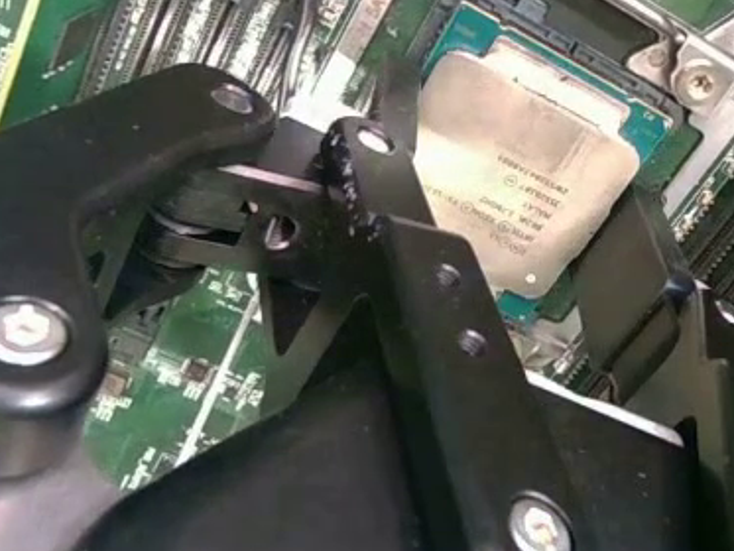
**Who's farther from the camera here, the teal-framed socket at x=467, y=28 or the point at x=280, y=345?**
the teal-framed socket at x=467, y=28

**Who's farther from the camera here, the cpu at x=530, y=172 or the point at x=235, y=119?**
the cpu at x=530, y=172

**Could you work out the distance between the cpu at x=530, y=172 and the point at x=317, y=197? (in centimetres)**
approx. 5.1 cm

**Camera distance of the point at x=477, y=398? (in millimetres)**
approx. 74 mm

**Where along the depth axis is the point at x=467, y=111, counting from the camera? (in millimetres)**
approx. 138 mm

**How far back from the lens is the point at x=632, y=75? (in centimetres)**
approx. 14.0 cm

